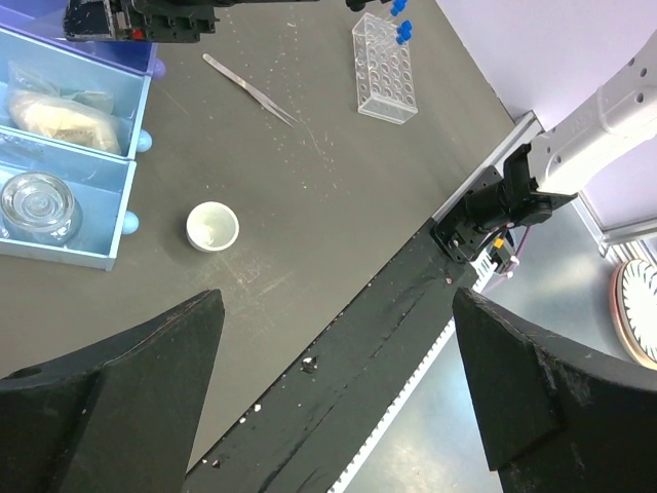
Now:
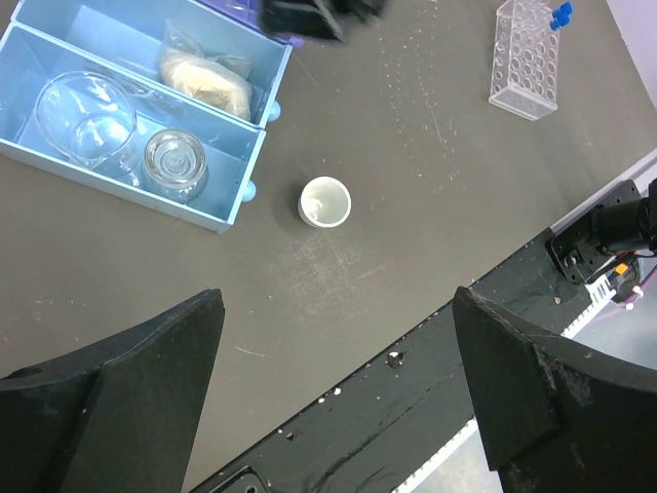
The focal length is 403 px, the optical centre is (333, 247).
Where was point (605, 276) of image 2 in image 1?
[485, 252]
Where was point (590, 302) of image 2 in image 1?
[477, 277]
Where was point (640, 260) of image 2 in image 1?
[511, 232]
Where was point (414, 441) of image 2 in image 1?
[341, 438]
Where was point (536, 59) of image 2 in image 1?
[392, 70]
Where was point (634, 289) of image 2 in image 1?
[511, 258]
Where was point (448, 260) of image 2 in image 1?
[344, 261]
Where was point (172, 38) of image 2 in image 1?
[19, 80]
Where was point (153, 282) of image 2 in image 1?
[37, 337]
